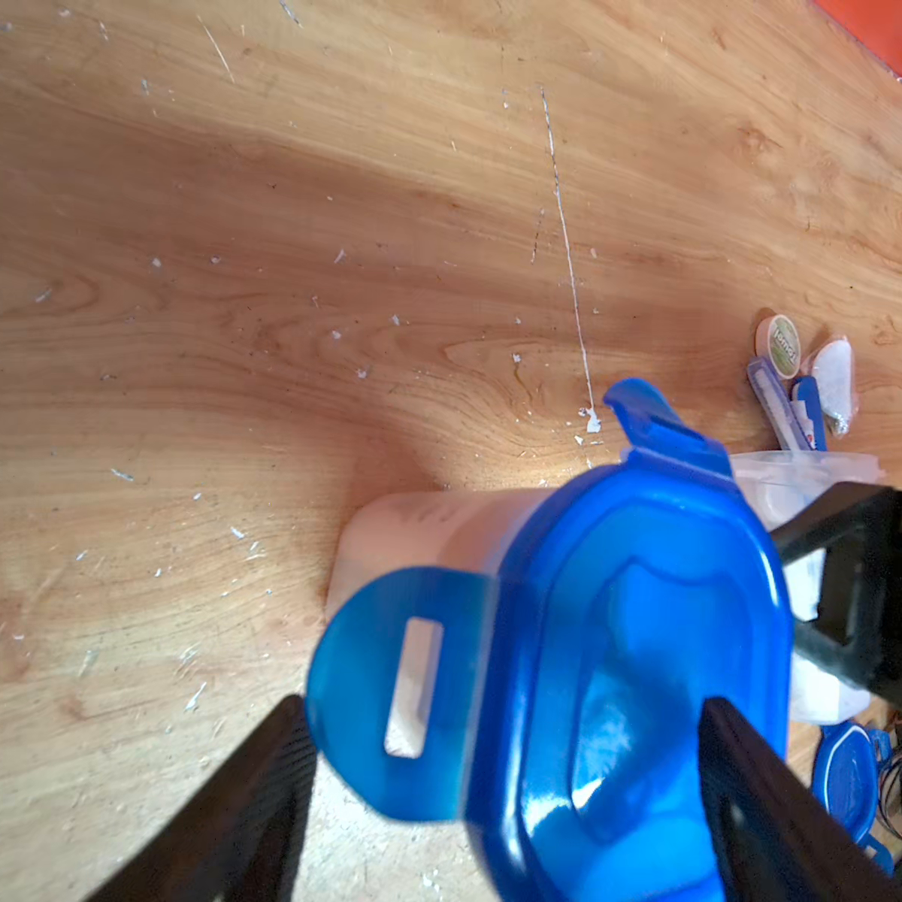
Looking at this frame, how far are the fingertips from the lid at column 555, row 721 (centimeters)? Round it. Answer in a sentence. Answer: Distance is 1 cm.
